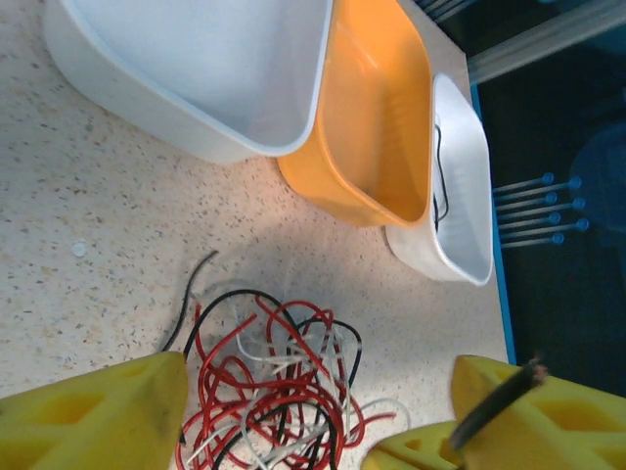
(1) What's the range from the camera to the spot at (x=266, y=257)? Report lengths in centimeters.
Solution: Somewhere near 29.9 centimeters.
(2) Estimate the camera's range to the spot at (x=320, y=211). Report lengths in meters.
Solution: 0.353 meters from the camera.
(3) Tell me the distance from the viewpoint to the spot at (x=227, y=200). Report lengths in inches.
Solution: I'd say 11.1 inches.
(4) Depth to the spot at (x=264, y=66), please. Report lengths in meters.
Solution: Estimated at 0.319 meters.
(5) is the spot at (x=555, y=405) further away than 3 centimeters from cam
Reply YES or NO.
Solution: YES
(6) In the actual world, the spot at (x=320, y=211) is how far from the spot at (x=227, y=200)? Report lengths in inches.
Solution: Looks like 4.0 inches.
